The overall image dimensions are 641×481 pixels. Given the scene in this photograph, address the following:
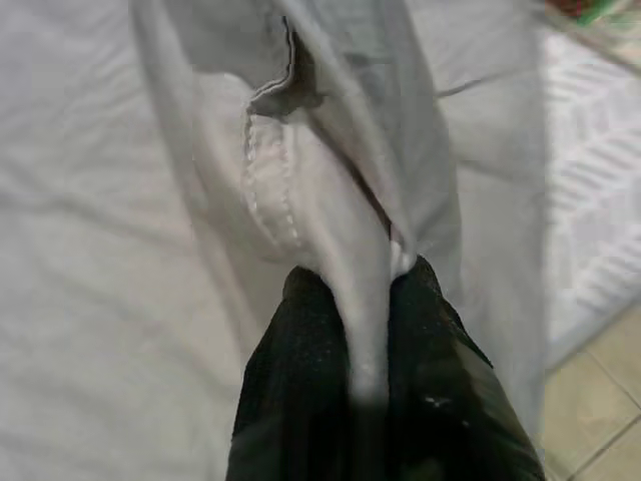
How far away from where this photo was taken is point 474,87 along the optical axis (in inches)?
11.90

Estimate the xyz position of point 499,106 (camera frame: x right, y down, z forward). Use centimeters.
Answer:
(12.9, -10.0, 29.7)

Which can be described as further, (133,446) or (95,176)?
(95,176)

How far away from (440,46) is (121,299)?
29.6 centimetres

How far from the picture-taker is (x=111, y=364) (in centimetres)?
22.0

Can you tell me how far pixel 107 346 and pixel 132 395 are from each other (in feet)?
0.109

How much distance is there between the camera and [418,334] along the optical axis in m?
0.060

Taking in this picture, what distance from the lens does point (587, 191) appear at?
283mm

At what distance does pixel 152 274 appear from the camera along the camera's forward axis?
242 mm

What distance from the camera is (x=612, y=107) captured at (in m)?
0.308

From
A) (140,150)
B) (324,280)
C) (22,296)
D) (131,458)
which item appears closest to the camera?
(324,280)

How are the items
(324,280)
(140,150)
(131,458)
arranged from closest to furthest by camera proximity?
(324,280)
(131,458)
(140,150)

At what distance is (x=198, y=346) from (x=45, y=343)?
98 millimetres

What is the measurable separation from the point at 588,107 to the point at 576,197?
81 millimetres

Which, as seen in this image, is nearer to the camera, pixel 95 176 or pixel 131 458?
pixel 131 458

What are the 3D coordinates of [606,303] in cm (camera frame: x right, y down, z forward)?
(19.5, 4.3, 27.8)

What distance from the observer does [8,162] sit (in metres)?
0.308

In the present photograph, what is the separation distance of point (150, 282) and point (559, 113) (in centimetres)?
31.1

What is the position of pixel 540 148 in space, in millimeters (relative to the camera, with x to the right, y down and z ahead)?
(155, -67, 289)

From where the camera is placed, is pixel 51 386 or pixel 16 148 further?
pixel 16 148

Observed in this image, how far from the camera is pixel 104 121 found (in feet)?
1.048

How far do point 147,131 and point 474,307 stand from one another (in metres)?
0.265

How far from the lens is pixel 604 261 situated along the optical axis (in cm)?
27.7
